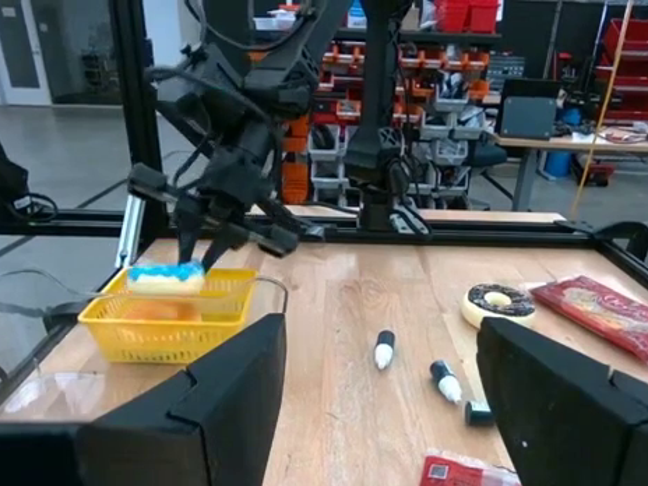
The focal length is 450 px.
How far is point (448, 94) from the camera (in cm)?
215.0
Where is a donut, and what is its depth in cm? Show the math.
Position in the image: (499, 300)
Edge pixels: (461, 307), (530, 301)
Apparent size = √((530 − 461)² + (307 − 301)²) = 69 px
Real size ≈ 8.1 cm
Depth = focal length × real size / apparent size = 450 × 8.1 / 69 = 52.8 cm
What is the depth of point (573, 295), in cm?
56.8
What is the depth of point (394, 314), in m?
0.539
